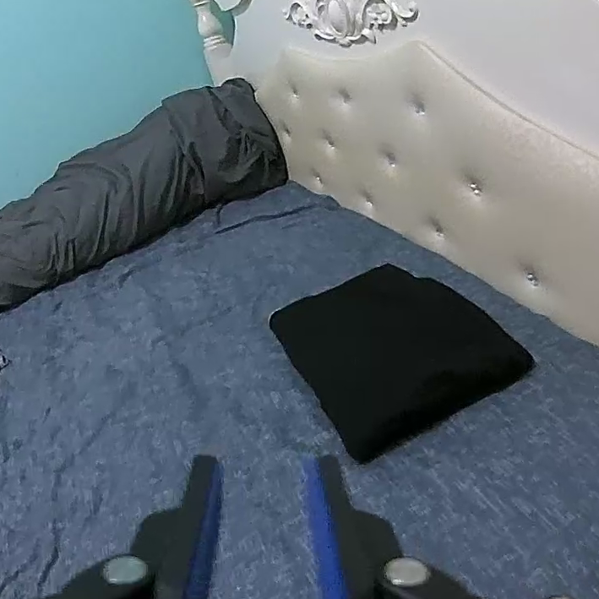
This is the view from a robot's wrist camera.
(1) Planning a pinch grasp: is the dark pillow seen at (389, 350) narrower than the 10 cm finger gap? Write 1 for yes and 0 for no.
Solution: 0
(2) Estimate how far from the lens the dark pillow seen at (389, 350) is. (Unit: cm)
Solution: 58.0 cm
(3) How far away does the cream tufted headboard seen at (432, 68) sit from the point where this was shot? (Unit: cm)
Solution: 59.0 cm
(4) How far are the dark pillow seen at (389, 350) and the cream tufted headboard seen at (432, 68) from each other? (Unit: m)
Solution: 0.377 m
